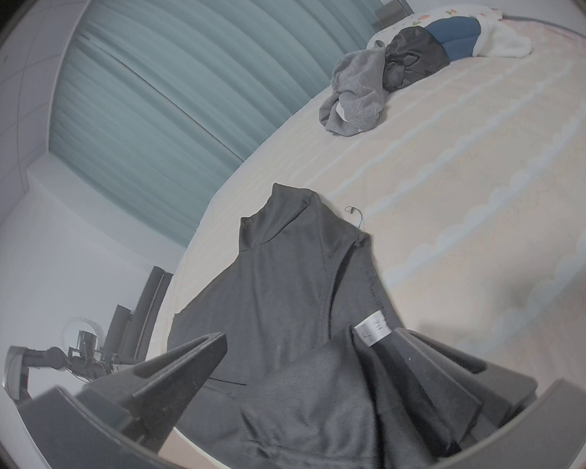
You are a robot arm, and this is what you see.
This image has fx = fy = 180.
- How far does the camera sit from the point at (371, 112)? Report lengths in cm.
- Approximately 26.4 cm
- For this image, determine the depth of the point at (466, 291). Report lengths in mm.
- Approximately 88 mm
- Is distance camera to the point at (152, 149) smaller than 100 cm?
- Nope
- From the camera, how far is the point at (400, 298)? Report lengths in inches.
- Approximately 4.8 in
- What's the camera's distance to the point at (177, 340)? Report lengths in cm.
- Approximately 38.2 cm
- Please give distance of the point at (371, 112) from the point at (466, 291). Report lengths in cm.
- Approximately 30.6 cm
